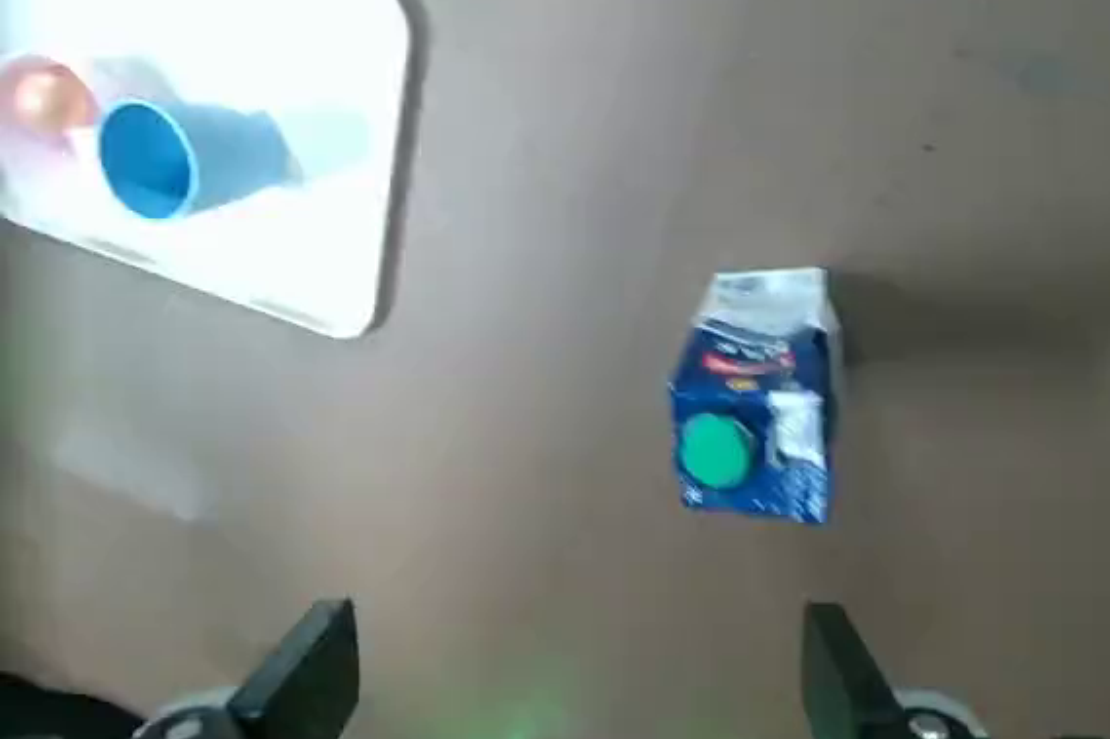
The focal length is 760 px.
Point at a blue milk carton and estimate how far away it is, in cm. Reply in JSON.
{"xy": [752, 387], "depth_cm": 30.9}
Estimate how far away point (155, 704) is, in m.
0.835
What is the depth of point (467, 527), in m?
0.642
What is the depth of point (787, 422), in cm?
30.7
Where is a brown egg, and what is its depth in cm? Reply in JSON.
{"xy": [53, 100], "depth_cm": 57.1}
